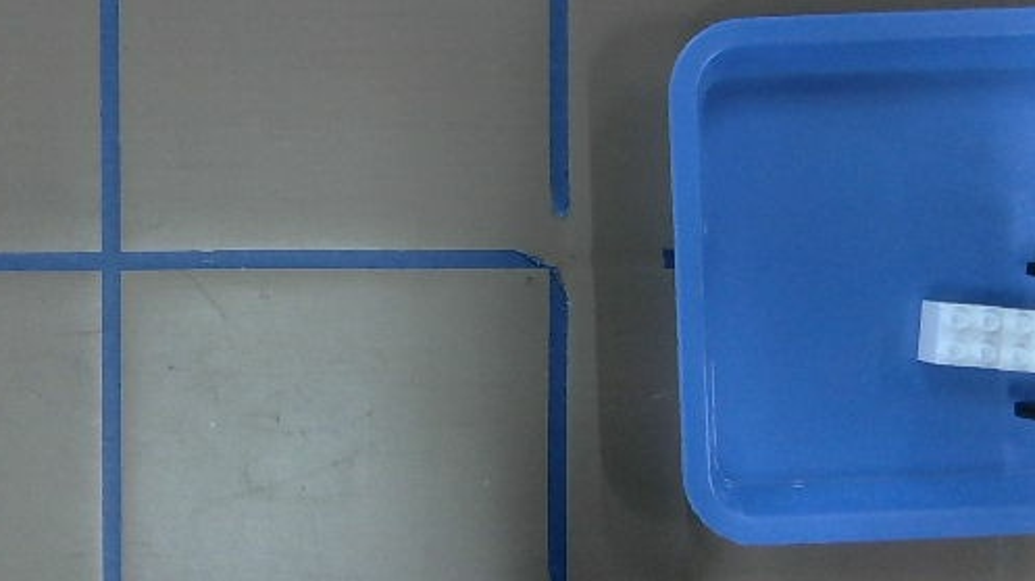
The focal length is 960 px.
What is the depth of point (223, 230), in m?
0.52
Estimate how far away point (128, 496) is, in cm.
52.5
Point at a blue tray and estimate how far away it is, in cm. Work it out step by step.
Location: (873, 165)
Endpoints: (870, 16), (888, 538)
Size in the image = √((888 - 870)² + (538 - 16)²) = 522 px
True size ≈ 26.4 cm
Distance from the camera = focal length · true size / size in the image = 960 · 26.4 / 522 = 48.6 cm
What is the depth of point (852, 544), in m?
0.52
